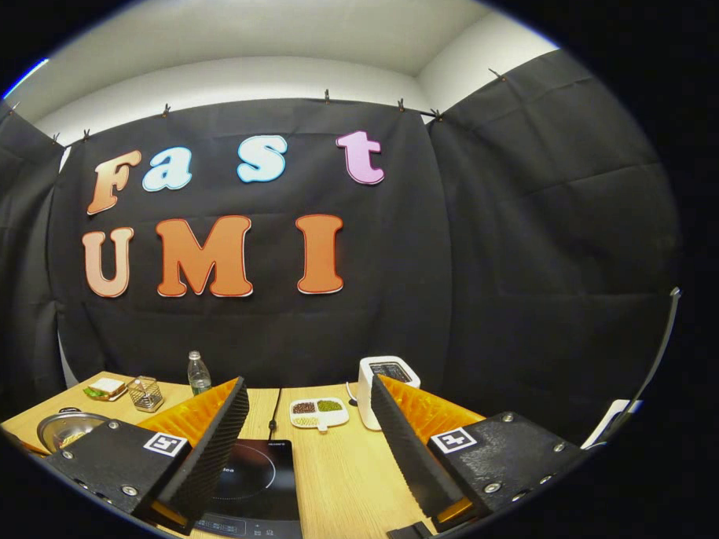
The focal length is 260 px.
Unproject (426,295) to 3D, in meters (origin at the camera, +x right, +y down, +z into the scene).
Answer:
(0.273, 0.114, 0.983)

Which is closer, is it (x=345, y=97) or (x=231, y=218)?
(x=231, y=218)

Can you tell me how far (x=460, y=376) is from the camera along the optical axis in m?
0.916

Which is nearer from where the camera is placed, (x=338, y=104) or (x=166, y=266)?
(x=166, y=266)

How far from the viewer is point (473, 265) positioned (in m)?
0.950

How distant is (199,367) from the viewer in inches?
20.66

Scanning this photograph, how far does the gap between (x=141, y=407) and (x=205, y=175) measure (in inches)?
37.84

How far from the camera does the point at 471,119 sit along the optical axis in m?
0.883

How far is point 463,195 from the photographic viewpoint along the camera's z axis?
990mm

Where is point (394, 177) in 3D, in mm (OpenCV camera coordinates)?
(163, -432, 981)

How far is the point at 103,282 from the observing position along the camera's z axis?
0.576m

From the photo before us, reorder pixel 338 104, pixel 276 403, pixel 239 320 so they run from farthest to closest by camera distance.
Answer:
pixel 338 104, pixel 239 320, pixel 276 403

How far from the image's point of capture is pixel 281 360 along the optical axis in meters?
0.812

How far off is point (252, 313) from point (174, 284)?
31.7 centimetres

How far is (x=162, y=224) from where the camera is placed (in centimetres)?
69.2

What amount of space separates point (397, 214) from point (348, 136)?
0.437 metres

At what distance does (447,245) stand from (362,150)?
0.574 meters
